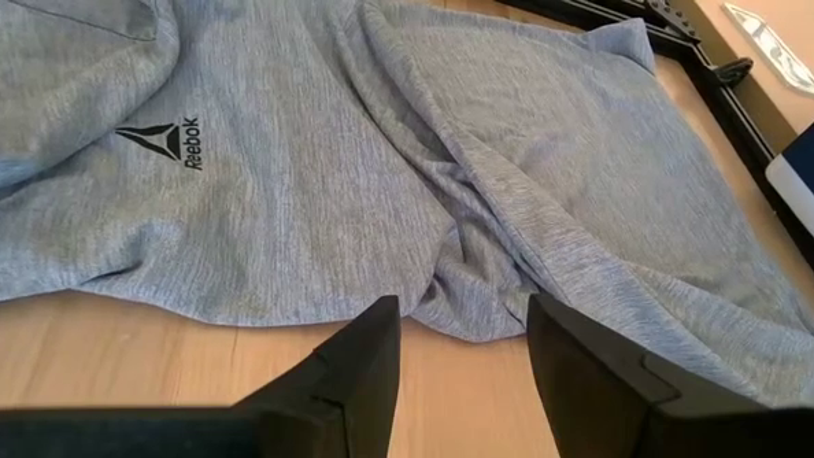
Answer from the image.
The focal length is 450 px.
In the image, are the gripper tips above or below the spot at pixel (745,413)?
The gripper tips appear above the spot at pixel (745,413) in the image.
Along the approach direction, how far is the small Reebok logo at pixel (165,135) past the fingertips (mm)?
127 millimeters forward.
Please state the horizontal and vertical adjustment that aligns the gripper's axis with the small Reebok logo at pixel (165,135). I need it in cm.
It's 13.6 centimeters to the left and 3.1 centimeters up in the gripper's frame.
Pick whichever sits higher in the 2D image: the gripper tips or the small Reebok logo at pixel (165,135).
The small Reebok logo at pixel (165,135) is higher in the 2D image.
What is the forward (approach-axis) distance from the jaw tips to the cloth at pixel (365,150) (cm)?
16.4 centimeters or so.
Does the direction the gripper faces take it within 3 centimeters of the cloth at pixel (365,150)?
No.
